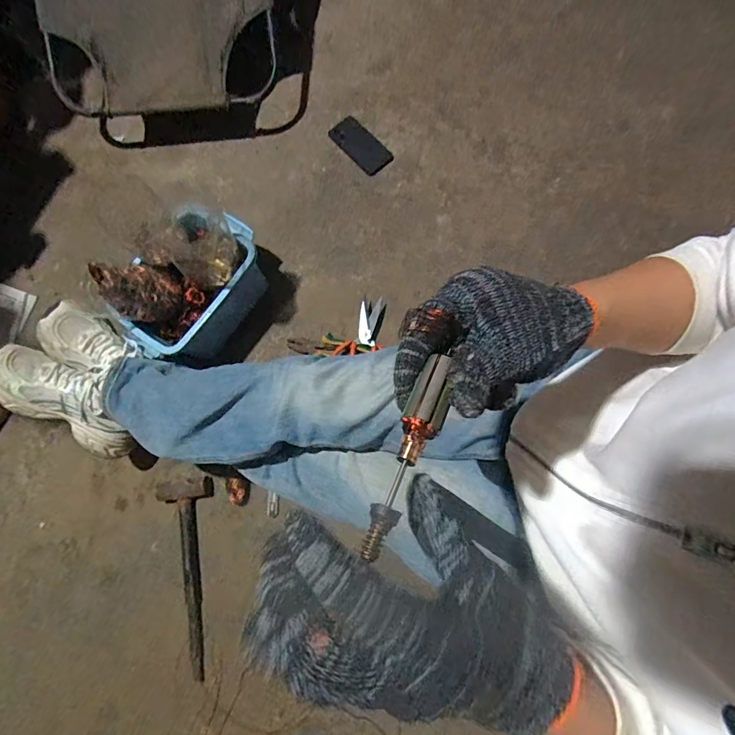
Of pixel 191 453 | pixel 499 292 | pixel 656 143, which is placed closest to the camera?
pixel 499 292

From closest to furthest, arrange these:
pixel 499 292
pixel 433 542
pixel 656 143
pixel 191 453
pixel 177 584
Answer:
pixel 433 542, pixel 499 292, pixel 191 453, pixel 177 584, pixel 656 143

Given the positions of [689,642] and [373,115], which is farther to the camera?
[373,115]

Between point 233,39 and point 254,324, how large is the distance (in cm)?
56.0

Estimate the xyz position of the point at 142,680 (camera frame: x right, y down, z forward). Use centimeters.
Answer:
(-41.8, 58.1, 78.4)

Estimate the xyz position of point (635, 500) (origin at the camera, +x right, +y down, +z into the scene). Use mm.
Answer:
(177, 88, 278)

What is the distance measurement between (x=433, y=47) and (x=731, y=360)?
39.99 inches

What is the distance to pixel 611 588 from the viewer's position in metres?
0.273

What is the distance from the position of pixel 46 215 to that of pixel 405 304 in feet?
2.749

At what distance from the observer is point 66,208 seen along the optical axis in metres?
0.959

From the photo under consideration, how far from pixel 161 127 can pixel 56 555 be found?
95.3 centimetres

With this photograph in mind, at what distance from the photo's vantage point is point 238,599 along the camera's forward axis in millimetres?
813

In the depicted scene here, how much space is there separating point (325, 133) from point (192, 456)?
29.12 inches

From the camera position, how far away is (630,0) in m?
0.864

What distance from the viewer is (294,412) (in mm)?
568

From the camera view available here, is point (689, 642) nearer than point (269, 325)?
Yes

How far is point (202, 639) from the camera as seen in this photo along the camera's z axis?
30.33 inches

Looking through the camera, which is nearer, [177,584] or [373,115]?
[177,584]

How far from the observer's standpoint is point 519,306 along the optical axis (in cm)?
23.5

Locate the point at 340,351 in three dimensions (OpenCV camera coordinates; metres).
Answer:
(-0.055, -0.032, 0.869)

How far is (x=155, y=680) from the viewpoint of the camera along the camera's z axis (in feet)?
2.564

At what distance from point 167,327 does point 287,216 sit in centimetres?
35.3

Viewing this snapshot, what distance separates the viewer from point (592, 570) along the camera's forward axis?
11.49 inches
